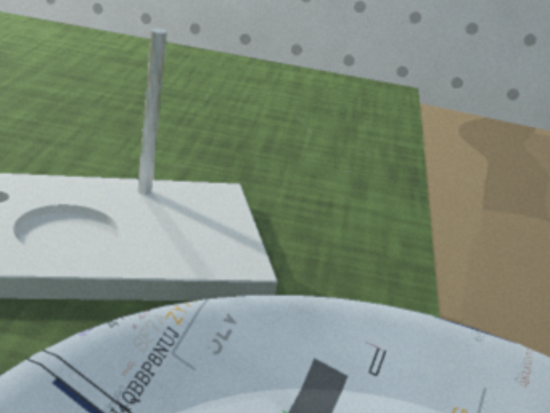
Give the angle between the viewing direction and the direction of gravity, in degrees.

63

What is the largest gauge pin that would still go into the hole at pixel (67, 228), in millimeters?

37

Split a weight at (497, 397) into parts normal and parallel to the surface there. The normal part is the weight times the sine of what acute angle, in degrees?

67

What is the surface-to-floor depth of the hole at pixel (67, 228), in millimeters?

4

